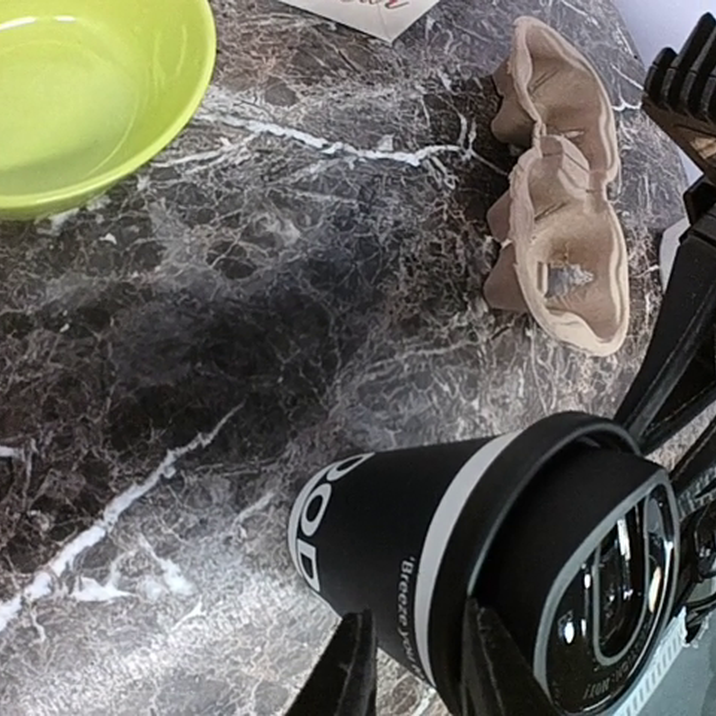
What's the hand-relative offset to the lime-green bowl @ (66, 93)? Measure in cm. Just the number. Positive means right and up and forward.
-12.5, 11.8, 10.1
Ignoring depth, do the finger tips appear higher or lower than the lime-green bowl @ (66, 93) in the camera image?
lower
